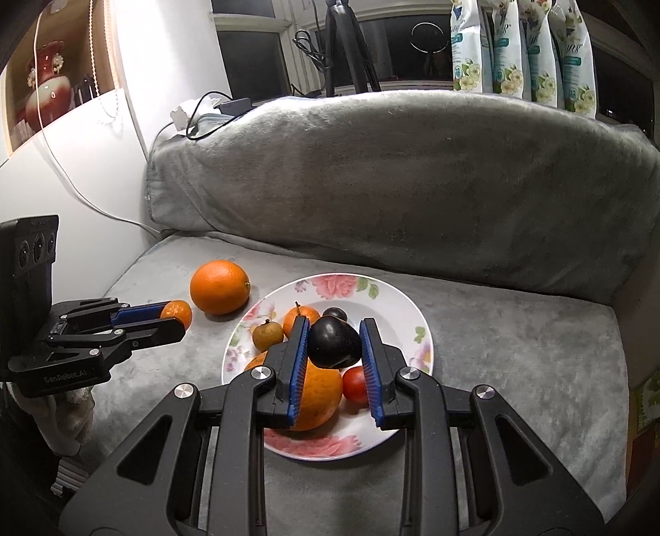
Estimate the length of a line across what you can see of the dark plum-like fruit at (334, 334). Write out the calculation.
Actual size ≈ 2.4 cm
Endpoints: (334, 369), (335, 316)
Size in pixels = sqrt((335 - 334)^2 + (369 - 316)^2) = 53 px
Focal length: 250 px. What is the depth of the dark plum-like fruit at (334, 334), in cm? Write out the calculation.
Depth = focal length * actual size / size in pixels = 250 * 2.4 / 53 = 11.3 cm
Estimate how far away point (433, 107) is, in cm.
17.7
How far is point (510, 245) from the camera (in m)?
0.213
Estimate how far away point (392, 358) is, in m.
0.091
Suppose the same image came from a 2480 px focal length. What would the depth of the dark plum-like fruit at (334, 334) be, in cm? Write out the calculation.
Depth = focal length * actual size / size in pixels = 2480 * 2.4 / 53 = 112.3 cm
